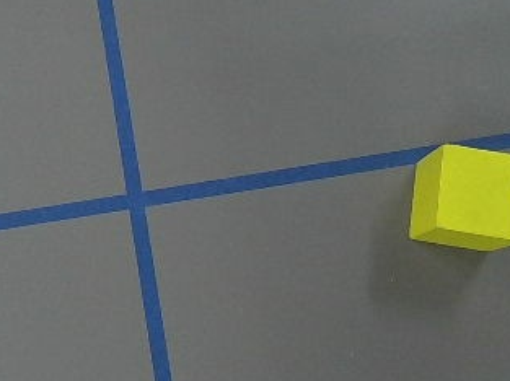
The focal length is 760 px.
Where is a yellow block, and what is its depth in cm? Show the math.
Position in the image: (470, 197)
Endpoints: (466, 248), (476, 148)
Apparent span = sqrt((476 - 466)**2 + (248 - 148)**2) = 100 px
Actual span ~ 6.0 cm
Distance from the camera = focal length * actual span / apparent span = 760 * 6.0 / 100 = 45.6 cm
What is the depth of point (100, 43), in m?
0.497
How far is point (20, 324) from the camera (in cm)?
46.5
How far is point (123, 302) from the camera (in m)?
0.466
